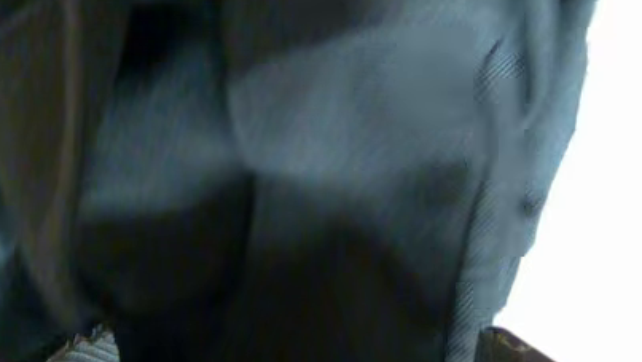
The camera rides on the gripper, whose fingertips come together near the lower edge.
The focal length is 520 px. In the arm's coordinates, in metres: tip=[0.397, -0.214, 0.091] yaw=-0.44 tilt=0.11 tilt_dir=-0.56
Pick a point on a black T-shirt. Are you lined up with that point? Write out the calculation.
Black T-shirt: at (341, 114)
Where the gripper would land: (279, 253)
Gap right in the picture ≈ 0.013 m
Gap up in the picture ≈ 0.034 m
Picture right, in the arm's axes = (cos(yaw), sin(yaw)) = (cos(-0.44), sin(-0.44)) = (0.905, -0.426)
Picture up, in the arm's axes = (-sin(yaw), cos(yaw)) = (0.426, 0.905)
Move = gap right · picture right + gap up · picture up = 0.013 · (0.905, -0.426) + 0.034 · (0.426, 0.905) = (0.026, 0.025) m
Goal = tip + move = (0.397, -0.214) + (0.026, 0.025) = (0.423, -0.189) m
Distance to move = √(0.026² + 0.025²) = 0.036 m
Lined up (within 0.02 m)? 0.036 ≥ 0.02, so no
